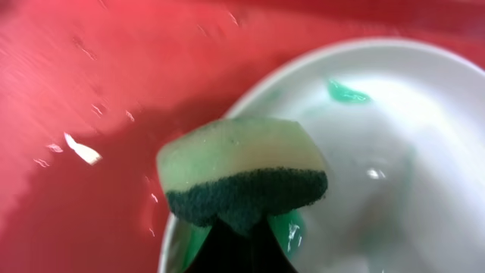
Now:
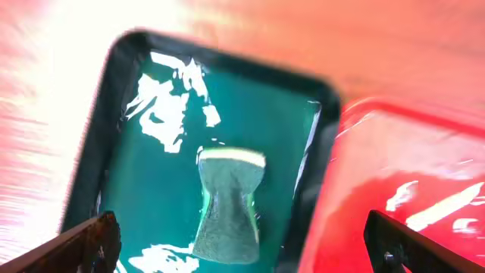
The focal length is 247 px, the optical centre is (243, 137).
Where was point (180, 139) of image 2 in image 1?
out of view
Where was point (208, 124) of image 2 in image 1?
out of view
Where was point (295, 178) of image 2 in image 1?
out of view
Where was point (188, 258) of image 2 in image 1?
out of view
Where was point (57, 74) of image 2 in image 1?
out of view
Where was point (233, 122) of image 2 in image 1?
out of view
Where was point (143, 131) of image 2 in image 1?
out of view
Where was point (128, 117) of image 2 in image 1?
out of view
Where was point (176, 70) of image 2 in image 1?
out of view
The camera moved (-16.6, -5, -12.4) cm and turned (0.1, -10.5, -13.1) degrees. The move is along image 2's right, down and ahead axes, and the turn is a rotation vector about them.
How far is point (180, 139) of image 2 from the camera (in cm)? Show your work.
Same point in image 1: out of view, so can't triangulate
Estimated depth ≈ 22.4 cm
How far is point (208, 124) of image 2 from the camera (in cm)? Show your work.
Same point in image 1: out of view, so can't triangulate
Estimated depth ≈ 22.4 cm
